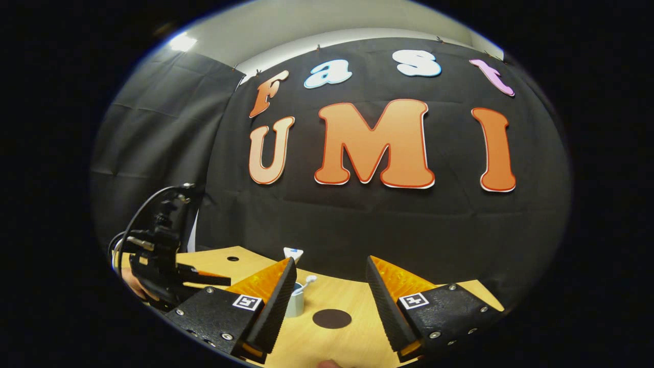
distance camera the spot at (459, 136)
31.8cm

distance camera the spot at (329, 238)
50.7cm

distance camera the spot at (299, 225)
55.6cm

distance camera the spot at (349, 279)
48.0cm

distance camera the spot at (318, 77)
55.7cm

